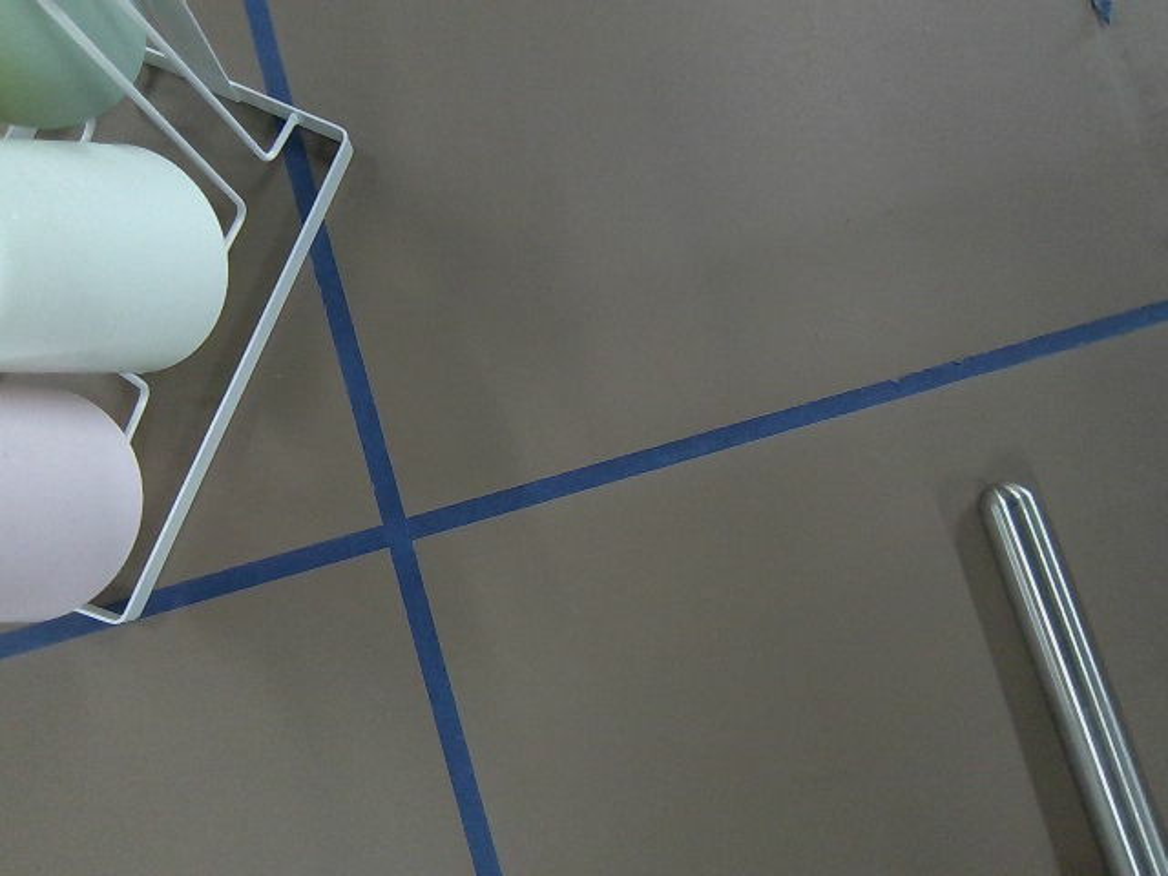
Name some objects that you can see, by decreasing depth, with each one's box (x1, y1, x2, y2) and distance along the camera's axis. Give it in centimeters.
1. silver metal rod: [982, 484, 1168, 876]; 36.4 cm
2. light green cup: [0, 0, 146, 130]; 27.6 cm
3. white cup: [0, 383, 142, 622]; 24.4 cm
4. white cup: [0, 141, 228, 372]; 23.9 cm

